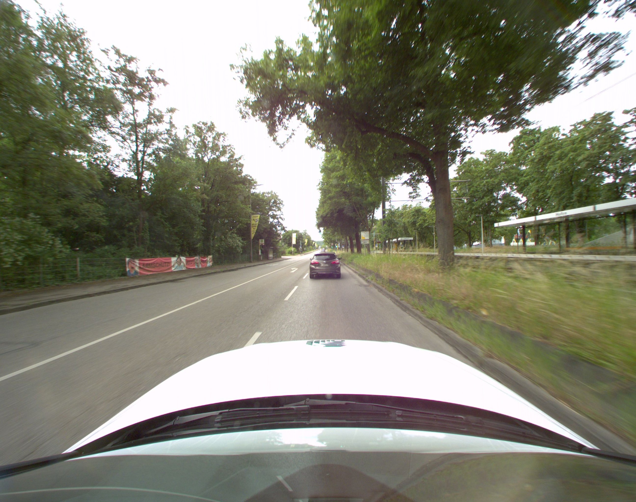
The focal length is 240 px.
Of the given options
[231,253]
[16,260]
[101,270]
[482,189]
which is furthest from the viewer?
[231,253]

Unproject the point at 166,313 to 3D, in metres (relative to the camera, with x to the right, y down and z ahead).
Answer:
(-3.91, 1.59, 5.96)

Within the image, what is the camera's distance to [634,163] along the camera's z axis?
13.8 meters

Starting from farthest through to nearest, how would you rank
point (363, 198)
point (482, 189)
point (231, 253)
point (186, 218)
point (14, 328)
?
point (231, 253) → point (482, 189) → point (363, 198) → point (186, 218) → point (14, 328)

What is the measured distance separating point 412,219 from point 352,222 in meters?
21.8

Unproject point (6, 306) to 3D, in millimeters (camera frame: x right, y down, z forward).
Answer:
(-8546, 1525, 6434)

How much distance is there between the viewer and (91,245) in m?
14.5

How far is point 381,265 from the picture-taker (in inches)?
464

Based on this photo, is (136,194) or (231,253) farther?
(231,253)

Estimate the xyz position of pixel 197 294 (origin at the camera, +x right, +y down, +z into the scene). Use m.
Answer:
(-4.54, 1.63, 8.65)

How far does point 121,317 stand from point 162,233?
44.5 feet

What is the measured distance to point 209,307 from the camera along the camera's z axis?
21.8 ft

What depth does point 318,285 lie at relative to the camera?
10.6 meters

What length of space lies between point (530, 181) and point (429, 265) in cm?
2156

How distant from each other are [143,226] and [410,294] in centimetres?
1713

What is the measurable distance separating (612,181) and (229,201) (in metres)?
30.1

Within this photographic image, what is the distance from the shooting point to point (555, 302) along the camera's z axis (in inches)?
113

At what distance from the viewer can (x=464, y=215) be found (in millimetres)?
33525

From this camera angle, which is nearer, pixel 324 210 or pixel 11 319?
pixel 11 319

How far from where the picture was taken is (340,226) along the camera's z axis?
115 ft

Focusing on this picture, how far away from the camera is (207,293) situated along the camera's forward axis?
8.92 meters

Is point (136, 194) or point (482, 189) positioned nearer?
point (136, 194)

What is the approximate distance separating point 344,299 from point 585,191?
78.7 ft
